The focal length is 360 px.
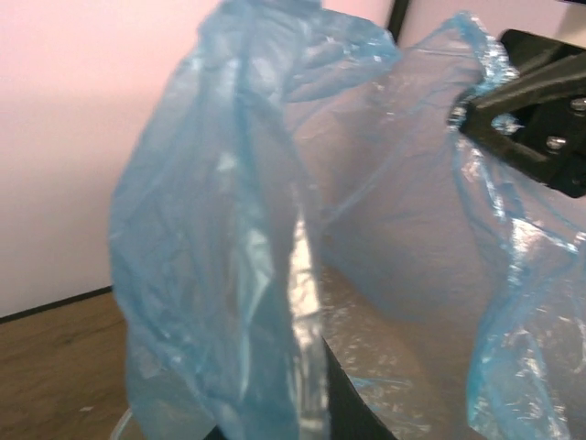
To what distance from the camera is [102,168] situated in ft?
2.093

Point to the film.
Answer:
(216, 276)

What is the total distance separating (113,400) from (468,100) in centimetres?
65.7

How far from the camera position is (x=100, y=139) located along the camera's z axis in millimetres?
611

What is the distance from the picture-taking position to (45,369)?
59.8cm

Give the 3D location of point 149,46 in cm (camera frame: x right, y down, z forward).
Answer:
(-23.9, -28.7, 57.7)

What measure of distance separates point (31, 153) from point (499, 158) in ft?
2.136

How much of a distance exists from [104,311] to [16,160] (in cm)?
32.1

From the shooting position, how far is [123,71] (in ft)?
1.885

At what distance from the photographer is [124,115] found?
61.2 cm

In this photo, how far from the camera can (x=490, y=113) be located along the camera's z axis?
0.163 metres

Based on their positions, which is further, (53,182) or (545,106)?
(53,182)

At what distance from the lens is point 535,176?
197mm

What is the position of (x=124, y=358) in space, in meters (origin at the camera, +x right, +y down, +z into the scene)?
(-0.311, 0.244, 0.640)

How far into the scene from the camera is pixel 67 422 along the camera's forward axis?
1.772 ft

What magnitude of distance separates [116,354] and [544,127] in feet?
2.314

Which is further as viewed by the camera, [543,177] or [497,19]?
[497,19]

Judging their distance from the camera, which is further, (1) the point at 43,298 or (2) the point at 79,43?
(1) the point at 43,298
